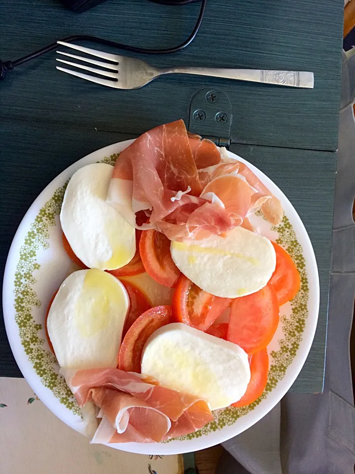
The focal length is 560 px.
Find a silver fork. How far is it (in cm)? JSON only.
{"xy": [147, 72], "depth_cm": 43.0}
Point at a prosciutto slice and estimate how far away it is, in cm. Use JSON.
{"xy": [181, 185], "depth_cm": 39.3}
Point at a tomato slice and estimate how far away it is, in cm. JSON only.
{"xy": [254, 320], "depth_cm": 39.1}
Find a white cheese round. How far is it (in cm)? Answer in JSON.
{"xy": [196, 364], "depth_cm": 38.8}
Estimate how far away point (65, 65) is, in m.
0.43
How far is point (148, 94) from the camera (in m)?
0.43
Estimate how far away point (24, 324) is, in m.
0.40
